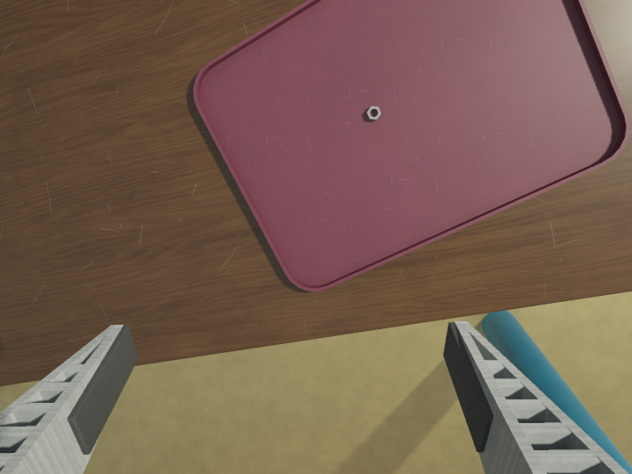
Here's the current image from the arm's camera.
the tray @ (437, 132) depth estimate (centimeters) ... 33.5
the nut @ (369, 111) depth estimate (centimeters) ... 33.4
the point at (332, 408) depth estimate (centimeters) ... 126.0
